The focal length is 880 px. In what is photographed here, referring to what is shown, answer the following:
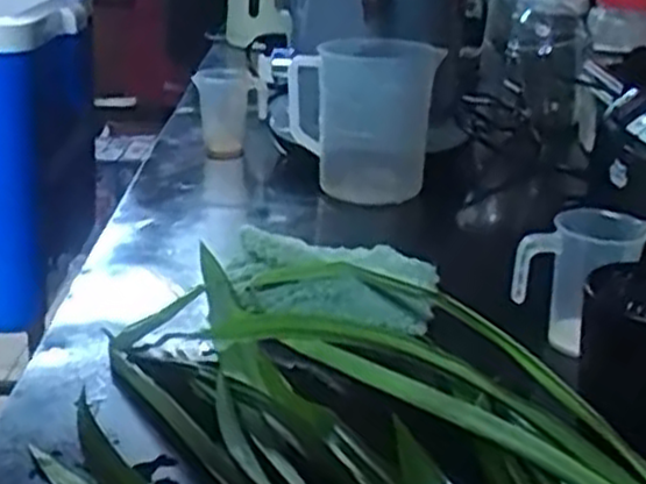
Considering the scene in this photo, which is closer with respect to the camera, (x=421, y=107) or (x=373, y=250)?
(x=373, y=250)

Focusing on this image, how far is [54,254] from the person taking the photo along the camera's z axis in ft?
4.662

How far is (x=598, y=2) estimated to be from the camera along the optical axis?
3.648 ft

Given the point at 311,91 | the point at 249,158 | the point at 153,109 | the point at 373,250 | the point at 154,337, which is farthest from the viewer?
the point at 153,109

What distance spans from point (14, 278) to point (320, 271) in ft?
2.815

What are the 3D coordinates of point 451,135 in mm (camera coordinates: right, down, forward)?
(133, -111, 912)

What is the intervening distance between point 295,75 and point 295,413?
1.477 ft

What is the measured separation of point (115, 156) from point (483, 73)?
140.3 centimetres

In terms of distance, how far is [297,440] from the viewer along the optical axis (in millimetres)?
464

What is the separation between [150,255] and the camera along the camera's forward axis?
27.53 inches

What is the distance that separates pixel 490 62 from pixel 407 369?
898 mm

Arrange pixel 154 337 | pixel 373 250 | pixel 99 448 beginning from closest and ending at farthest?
pixel 99 448
pixel 154 337
pixel 373 250

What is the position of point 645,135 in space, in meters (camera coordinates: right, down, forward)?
(0.246, -0.081, 0.671)

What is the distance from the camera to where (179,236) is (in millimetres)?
729

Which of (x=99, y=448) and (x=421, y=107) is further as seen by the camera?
(x=421, y=107)

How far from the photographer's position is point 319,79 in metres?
0.806

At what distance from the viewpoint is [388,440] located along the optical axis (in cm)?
46.9

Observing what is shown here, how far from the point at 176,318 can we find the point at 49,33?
0.936 meters

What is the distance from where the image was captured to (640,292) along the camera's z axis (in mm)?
471

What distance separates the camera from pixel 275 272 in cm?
60.4

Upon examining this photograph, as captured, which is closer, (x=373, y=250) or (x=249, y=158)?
(x=373, y=250)

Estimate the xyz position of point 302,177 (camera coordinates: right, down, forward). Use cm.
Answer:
(-2.1, -6.4, 86.8)

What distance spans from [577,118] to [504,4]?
315mm
